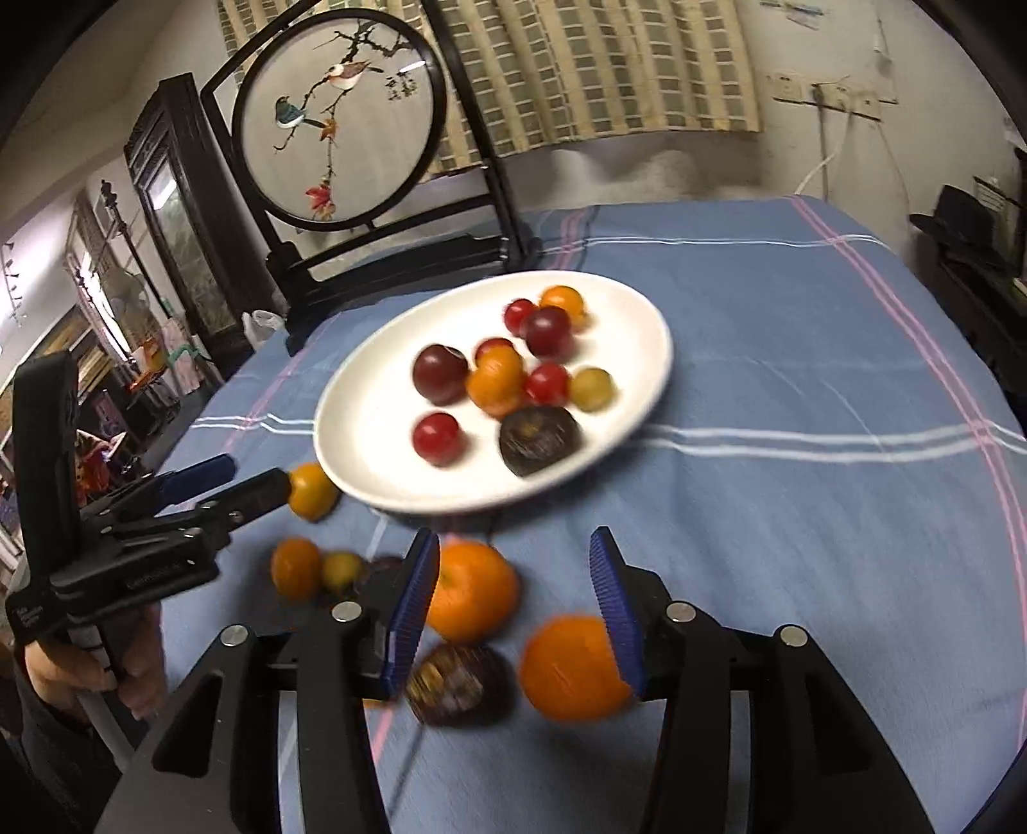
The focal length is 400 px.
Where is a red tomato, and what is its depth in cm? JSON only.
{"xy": [438, 438], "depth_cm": 22.3}
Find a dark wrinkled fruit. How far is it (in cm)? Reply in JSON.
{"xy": [540, 440], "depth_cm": 19.9}
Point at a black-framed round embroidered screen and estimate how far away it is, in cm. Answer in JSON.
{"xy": [337, 122], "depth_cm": 30.8}
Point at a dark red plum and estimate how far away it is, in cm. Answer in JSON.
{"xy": [440, 374], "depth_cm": 25.4}
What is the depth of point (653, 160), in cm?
78.2
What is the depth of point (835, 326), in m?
0.223
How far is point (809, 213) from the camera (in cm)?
36.3
